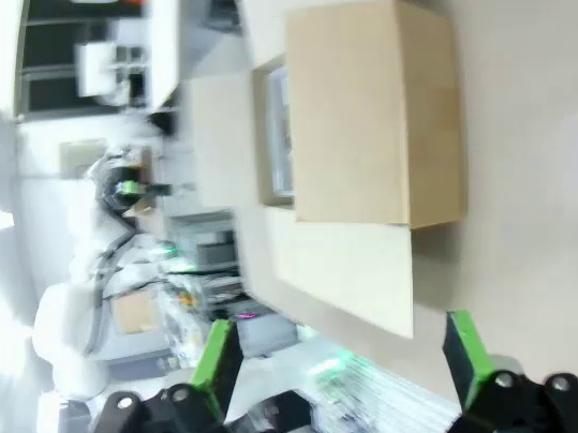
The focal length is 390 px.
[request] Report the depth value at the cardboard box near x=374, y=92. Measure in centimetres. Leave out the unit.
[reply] 38.3
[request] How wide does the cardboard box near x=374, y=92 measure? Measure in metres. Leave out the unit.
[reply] 0.201
